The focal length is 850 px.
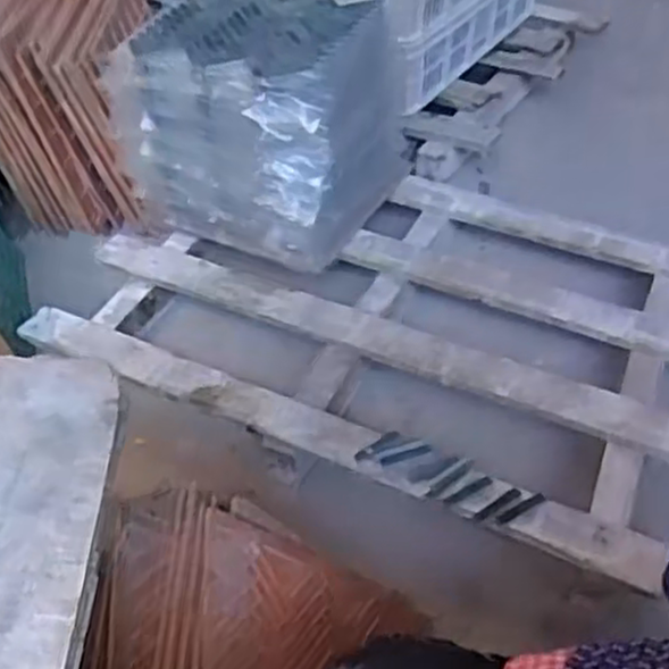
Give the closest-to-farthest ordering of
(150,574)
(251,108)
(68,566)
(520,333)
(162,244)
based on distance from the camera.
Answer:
(68,566), (150,574), (251,108), (520,333), (162,244)

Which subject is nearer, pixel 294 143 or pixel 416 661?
pixel 416 661

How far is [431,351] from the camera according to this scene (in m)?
1.15

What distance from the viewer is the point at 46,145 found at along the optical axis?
1.36 metres

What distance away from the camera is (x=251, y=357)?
1247 millimetres

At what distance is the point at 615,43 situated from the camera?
219.8 centimetres

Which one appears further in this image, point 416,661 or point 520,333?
point 520,333

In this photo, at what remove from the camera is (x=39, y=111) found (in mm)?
1318

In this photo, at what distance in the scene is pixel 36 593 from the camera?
1.527 ft

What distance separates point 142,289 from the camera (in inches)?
50.25

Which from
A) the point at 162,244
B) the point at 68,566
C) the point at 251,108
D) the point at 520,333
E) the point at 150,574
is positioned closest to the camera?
the point at 68,566

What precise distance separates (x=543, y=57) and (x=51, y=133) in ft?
4.11

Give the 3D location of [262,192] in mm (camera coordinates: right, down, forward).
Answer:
(-101, -201, 1194)

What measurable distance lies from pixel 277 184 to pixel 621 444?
22.66 inches

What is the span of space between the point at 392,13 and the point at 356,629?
46.64 inches

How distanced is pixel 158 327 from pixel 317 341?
266 millimetres

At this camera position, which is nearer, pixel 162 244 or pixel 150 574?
pixel 150 574

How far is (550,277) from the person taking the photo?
1299 mm

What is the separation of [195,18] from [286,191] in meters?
0.31

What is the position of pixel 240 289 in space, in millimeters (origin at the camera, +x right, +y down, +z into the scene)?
(-137, -66, 1232)

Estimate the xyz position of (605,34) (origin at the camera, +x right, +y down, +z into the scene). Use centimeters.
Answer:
(72.1, -79.6, 219.6)

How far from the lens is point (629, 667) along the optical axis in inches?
18.20

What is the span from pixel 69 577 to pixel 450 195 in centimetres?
112.2
